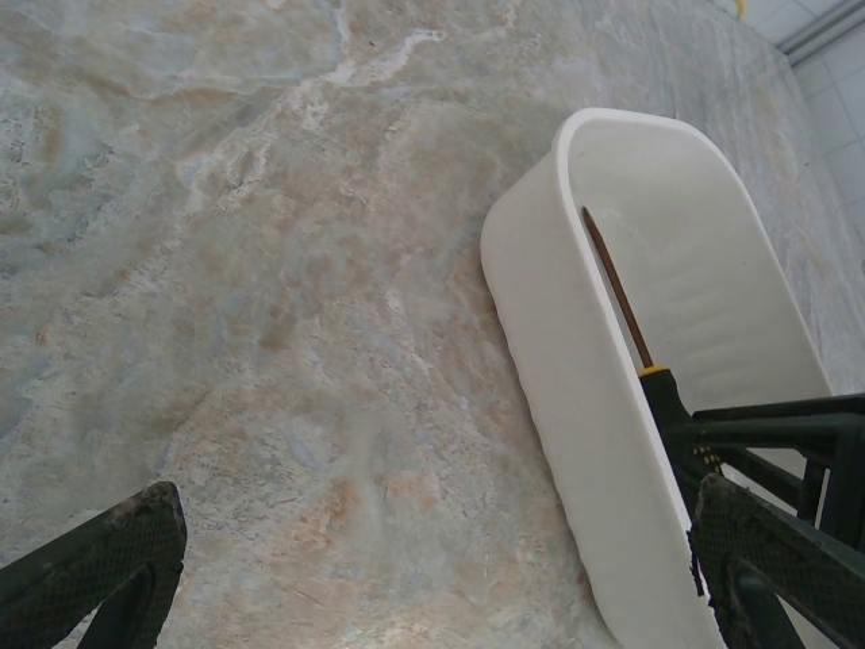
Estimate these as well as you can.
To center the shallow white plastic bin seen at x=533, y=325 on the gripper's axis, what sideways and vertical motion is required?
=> 0.039 m to the right, 0.025 m down.
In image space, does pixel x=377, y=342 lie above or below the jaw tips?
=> Above.
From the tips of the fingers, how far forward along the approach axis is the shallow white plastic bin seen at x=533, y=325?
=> 0.121 m.
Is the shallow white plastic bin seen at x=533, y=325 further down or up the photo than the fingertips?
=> Up.
